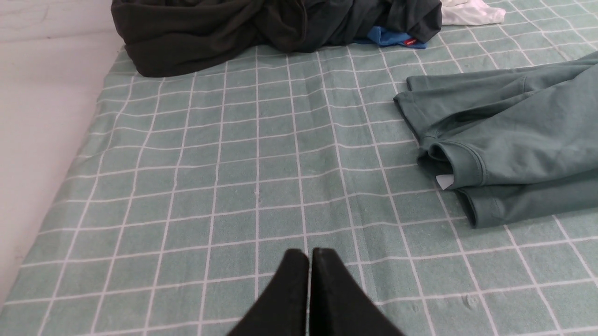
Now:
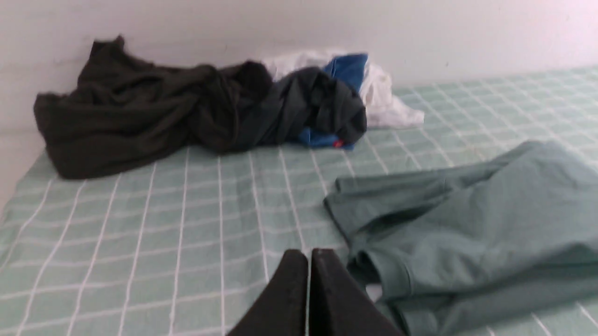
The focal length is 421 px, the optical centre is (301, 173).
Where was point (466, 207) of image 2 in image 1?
[545, 106]
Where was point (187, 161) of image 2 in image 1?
[257, 61]
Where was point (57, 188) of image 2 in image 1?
[139, 84]
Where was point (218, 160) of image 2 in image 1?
[287, 60]
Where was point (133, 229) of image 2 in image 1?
[214, 122]
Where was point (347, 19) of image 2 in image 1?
out of view
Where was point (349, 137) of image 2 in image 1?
[421, 36]
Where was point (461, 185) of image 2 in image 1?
[541, 85]
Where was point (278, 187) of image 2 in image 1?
[348, 86]
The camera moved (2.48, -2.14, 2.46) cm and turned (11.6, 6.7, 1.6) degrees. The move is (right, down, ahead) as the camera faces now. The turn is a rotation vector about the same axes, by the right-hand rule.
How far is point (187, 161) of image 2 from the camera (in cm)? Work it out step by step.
In image 1: (257, 61)
Lens distortion: small
With the camera's turn undone = (257, 61) rotated by (-11.6, -6.7, -1.6) degrees = (207, 149)
Disparity in x = 207 − 187 = 20 px
Pixels from centre = 207 − 301 = -94 px
Depth = (focal length × move right − pixels from centre × move ahead) / disparity = (421 × 2.48 − (-94) × 2.46) / 20 = (1044.08 − (-231.24)) / 20 = 1275.32 / 20 = 63.8 cm
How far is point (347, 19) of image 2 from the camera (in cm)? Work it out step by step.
In image 1: out of view, so can't triangulate
Estimated depth ≈ 76.1 cm
